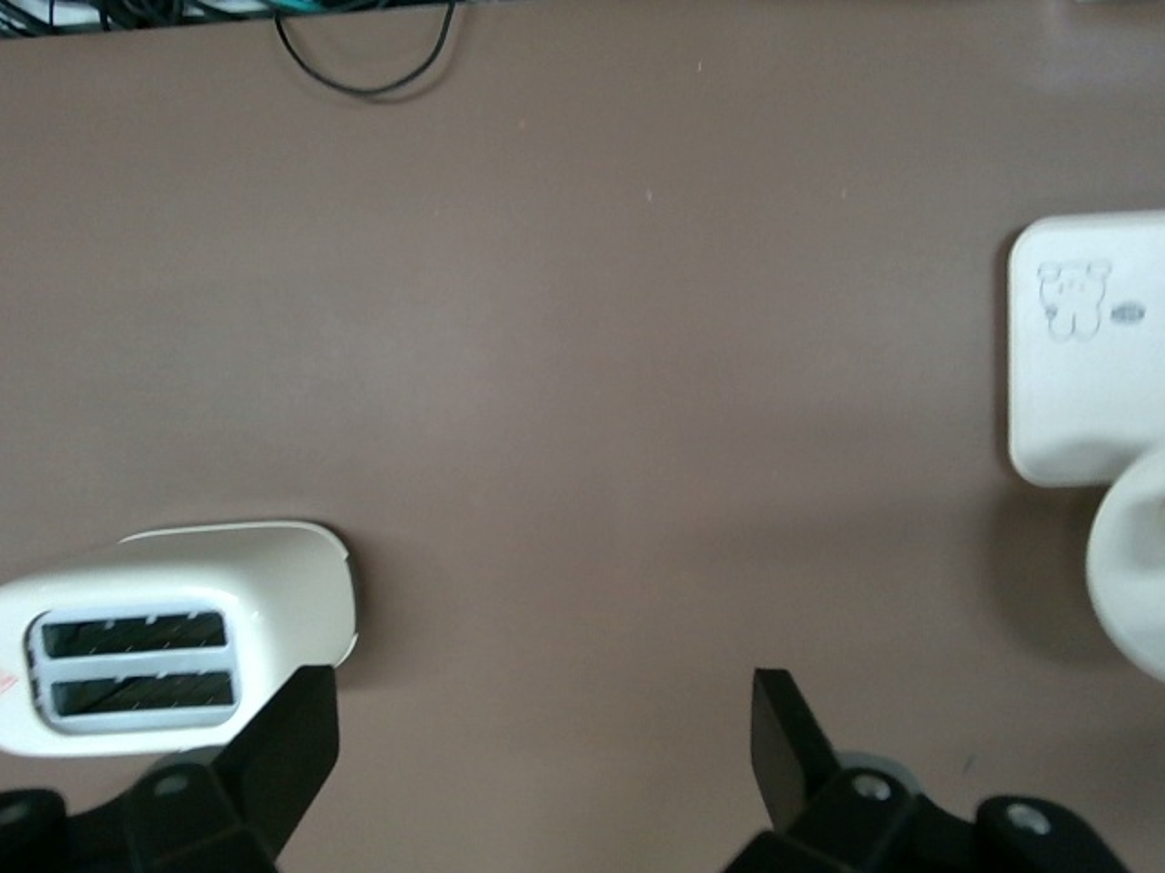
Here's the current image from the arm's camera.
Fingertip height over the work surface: 45.2 cm.
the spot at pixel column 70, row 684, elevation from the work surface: 14.2 cm.
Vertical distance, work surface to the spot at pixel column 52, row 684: 14.9 cm.
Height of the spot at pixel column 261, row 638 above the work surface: 15.8 cm.
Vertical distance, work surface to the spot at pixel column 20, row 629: 15.8 cm.
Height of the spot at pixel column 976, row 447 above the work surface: 0.0 cm.
